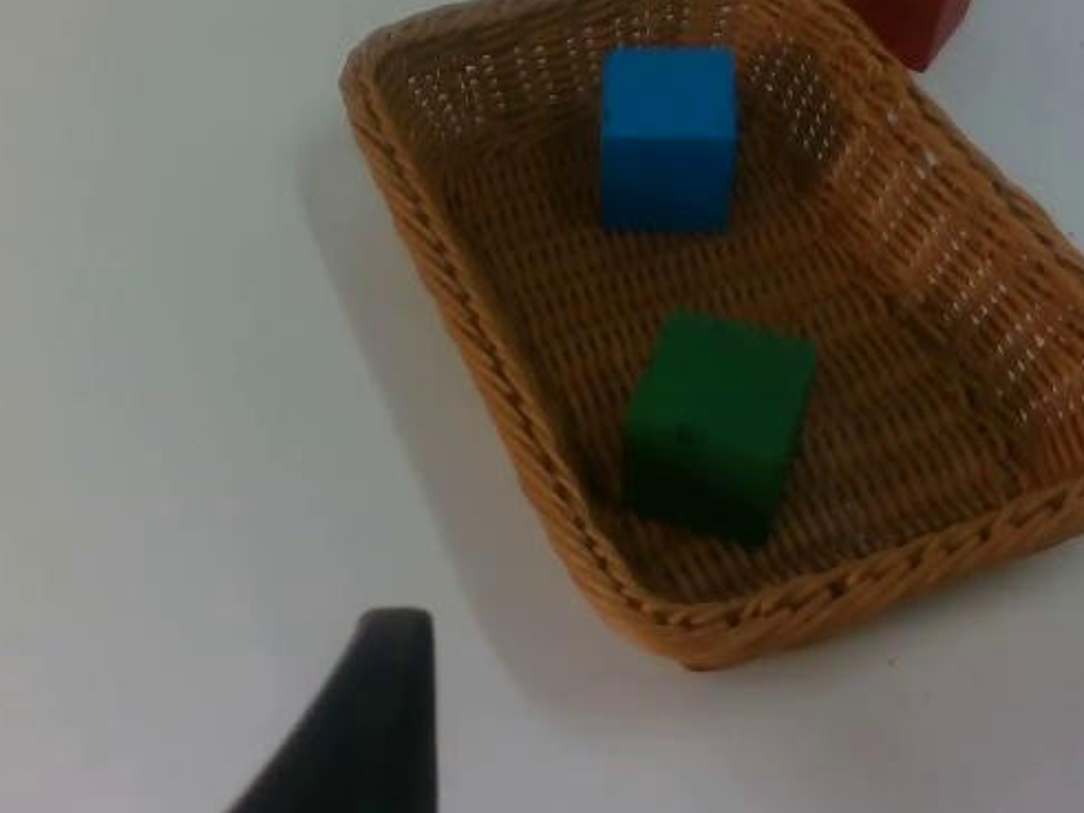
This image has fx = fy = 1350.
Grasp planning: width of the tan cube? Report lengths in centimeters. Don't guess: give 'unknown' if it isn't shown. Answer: unknown
